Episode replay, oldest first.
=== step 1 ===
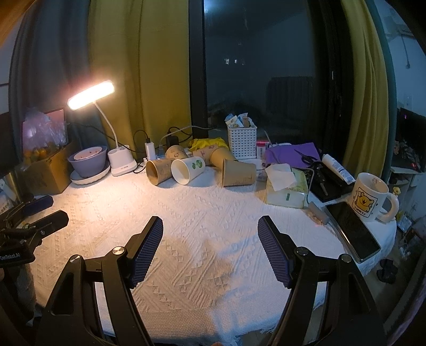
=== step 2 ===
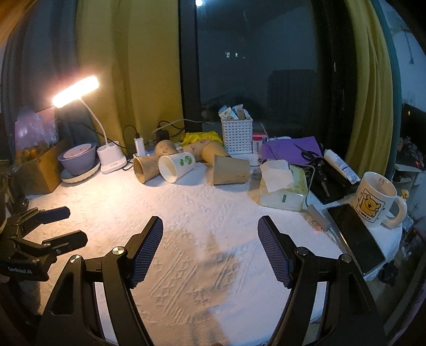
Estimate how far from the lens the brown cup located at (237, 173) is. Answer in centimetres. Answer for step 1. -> Roughly 40.2 centimetres from the viewpoint.
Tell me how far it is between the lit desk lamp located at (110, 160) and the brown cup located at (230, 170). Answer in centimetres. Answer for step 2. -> Close to 42.7 centimetres.
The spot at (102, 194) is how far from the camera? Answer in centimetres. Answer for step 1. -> The depth is 40.1 centimetres.
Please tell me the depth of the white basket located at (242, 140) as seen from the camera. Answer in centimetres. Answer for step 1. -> Close to 56.9 centimetres.
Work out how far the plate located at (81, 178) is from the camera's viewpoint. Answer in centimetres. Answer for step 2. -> It's roughly 42.0 centimetres from the lens.
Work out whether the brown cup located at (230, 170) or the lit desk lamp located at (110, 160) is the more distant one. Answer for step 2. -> Farther: the lit desk lamp
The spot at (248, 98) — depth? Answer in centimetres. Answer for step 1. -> 69.3 centimetres from the camera.
